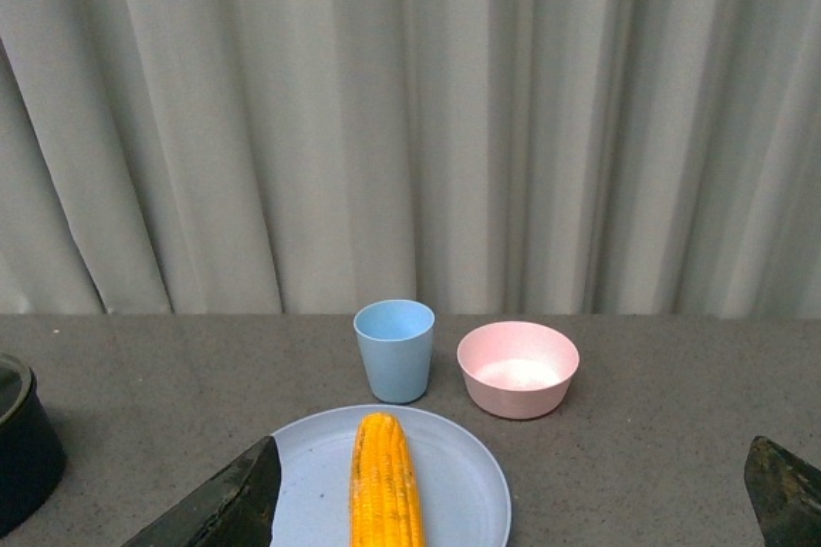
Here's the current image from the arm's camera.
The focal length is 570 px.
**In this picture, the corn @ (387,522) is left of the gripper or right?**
left

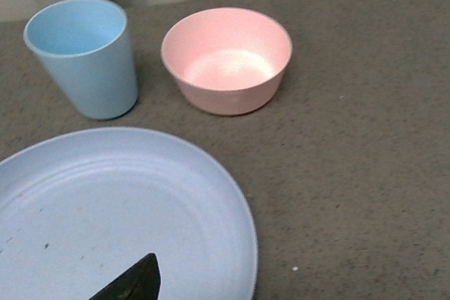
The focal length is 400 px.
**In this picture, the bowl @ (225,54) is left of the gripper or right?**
left

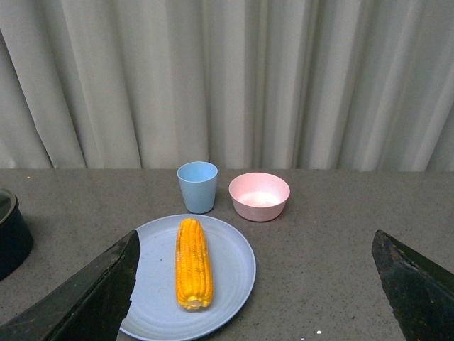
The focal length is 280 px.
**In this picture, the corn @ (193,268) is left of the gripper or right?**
left

